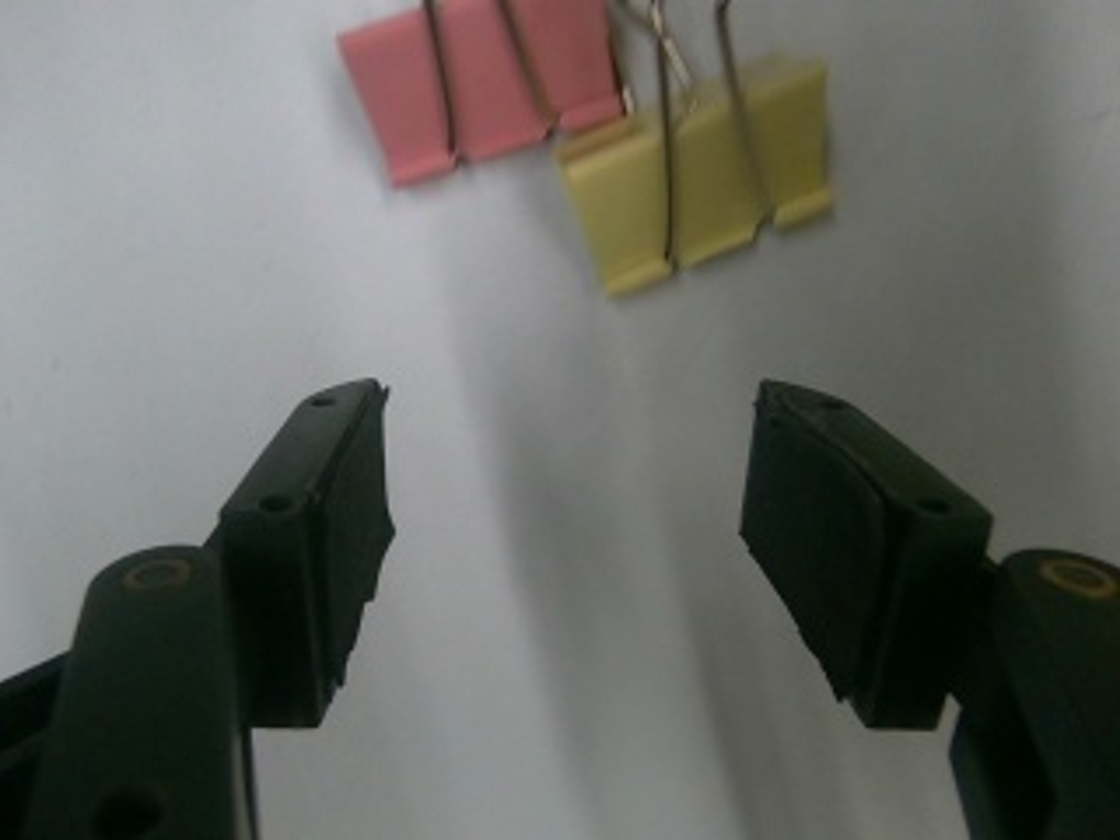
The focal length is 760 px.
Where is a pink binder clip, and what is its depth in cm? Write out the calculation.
Pixel: (554, 40)
Opposite edges: (534, 66), (610, 53)
Apparent span = √((610 - 534)² + (66 - 53)²) = 77 px
True span ≈ 1.3 cm
Depth = focal length × true span / apparent span = 760 × 1.3 / 77 = 12.8 cm
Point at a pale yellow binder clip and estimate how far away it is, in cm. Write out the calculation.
Pixel: (673, 201)
Opposite edges: (563, 178), (822, 73)
Apparent span = √((822 - 563)² + (178 - 73)²) = 279 px
True span ≈ 4.2 cm
Depth = focal length × true span / apparent span = 760 × 4.2 / 279 = 11.4 cm
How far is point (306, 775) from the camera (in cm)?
15.5
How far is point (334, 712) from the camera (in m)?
0.153
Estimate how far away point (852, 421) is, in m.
0.087
